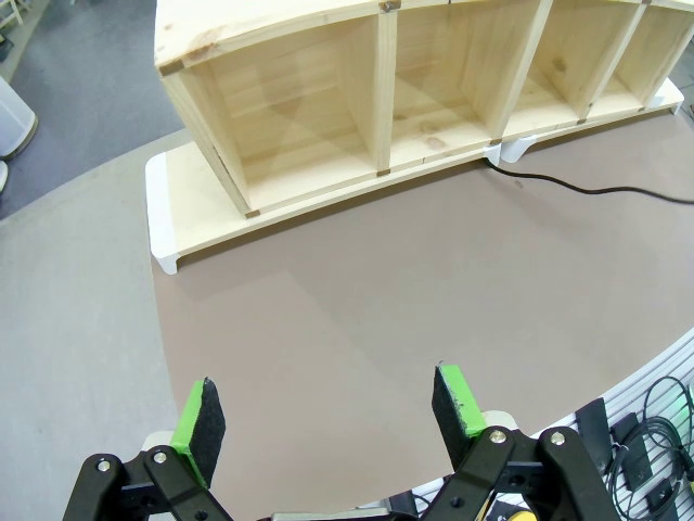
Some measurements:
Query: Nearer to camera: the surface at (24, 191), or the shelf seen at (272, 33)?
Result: the shelf seen at (272, 33)
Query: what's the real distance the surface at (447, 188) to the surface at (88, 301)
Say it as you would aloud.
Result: one hundred fifty-six centimetres
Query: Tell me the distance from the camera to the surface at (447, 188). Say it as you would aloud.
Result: sixty centimetres
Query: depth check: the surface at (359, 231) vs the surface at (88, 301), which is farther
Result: the surface at (88, 301)
